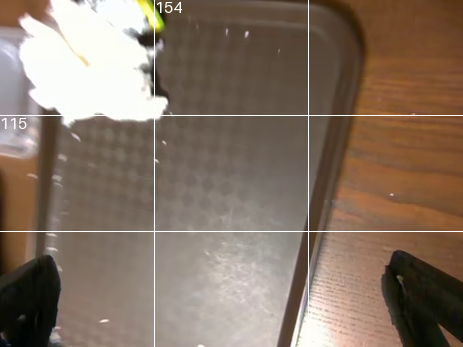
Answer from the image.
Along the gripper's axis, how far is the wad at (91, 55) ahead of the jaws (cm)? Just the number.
24.0

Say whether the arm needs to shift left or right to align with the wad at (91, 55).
left

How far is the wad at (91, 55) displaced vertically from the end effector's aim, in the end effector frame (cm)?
3.4 up

